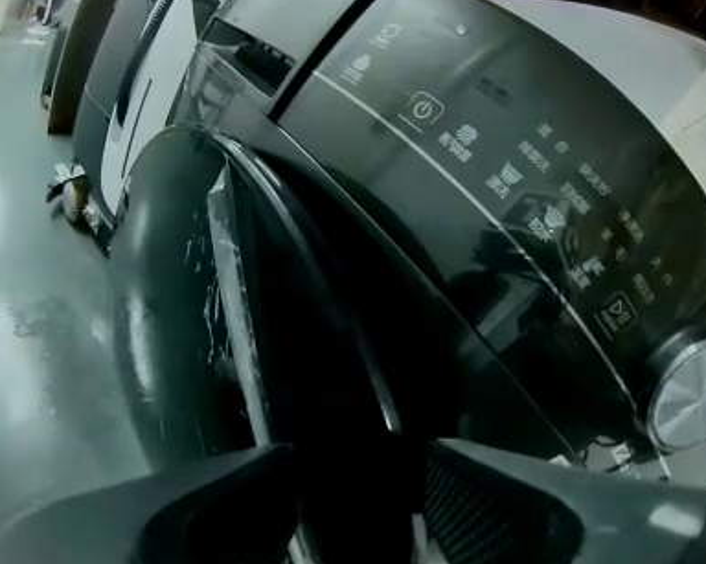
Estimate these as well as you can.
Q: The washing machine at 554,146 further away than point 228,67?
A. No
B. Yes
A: A.
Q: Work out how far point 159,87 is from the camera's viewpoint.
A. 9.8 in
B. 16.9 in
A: B.
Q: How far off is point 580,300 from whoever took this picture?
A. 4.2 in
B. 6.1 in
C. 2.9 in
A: A.
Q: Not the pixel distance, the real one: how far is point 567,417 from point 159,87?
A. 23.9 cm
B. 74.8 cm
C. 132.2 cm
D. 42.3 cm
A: B.
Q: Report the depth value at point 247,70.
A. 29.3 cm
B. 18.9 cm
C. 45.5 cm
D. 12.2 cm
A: B.
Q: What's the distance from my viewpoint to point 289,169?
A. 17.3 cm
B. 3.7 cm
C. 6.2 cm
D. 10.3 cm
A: A.
